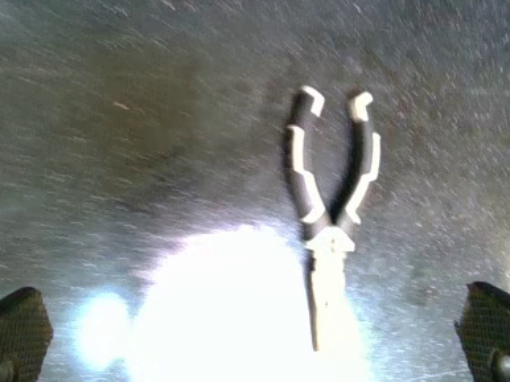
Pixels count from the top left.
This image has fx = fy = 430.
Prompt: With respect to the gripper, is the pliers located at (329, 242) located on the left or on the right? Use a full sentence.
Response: With respect to the fingers, the pliers located at (329, 242) is located on the right.

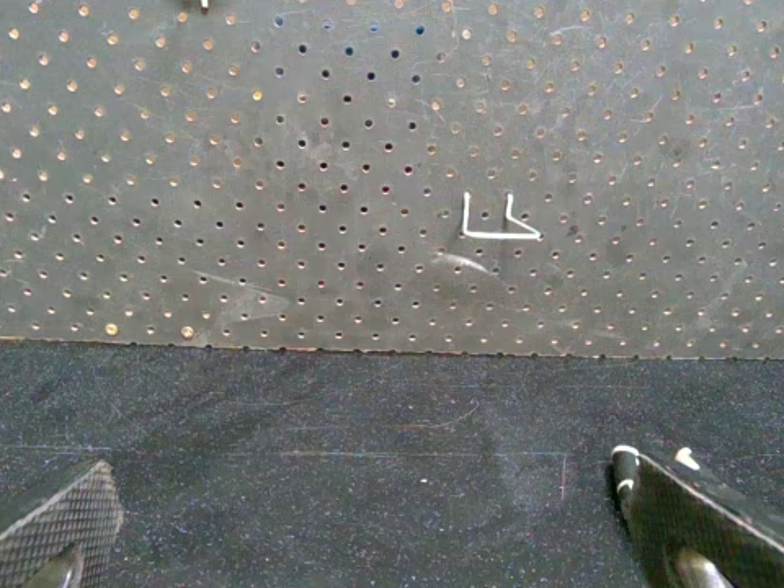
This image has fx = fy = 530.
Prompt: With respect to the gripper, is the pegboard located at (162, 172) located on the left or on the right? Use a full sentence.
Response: With respect to the fingers, the pegboard located at (162, 172) is located on the left.

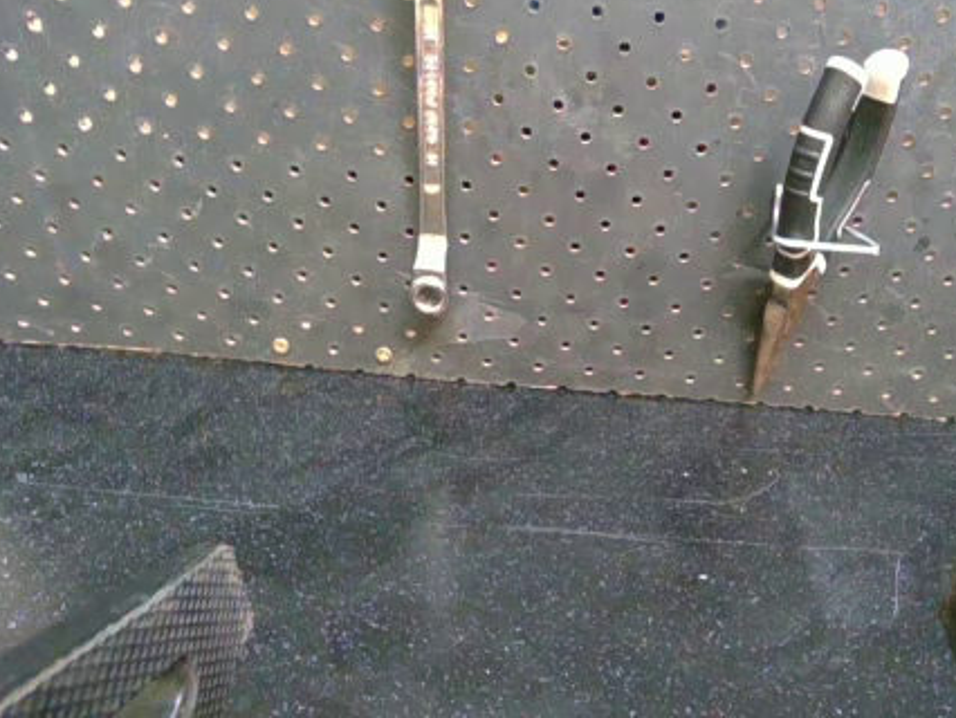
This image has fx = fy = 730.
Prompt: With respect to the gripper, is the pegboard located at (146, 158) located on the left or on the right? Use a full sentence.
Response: With respect to the fingers, the pegboard located at (146, 158) is located on the left.

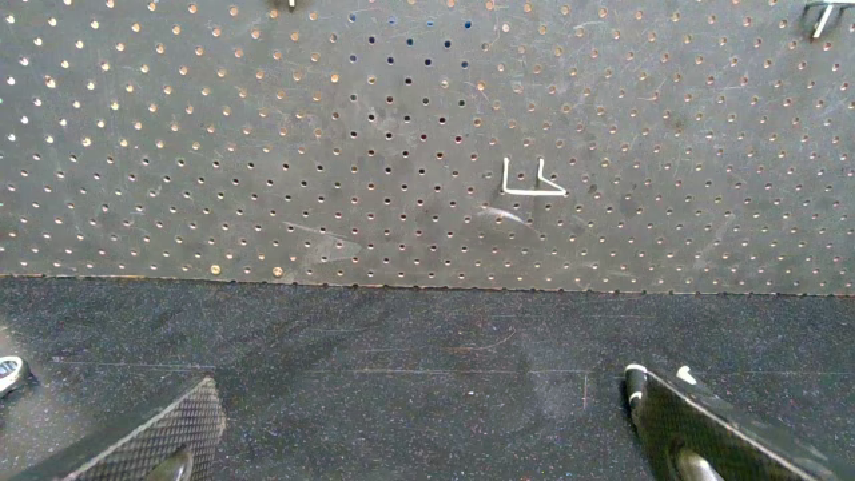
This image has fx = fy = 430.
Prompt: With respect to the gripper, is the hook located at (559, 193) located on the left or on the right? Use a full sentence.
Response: With respect to the fingers, the hook located at (559, 193) is located on the right.

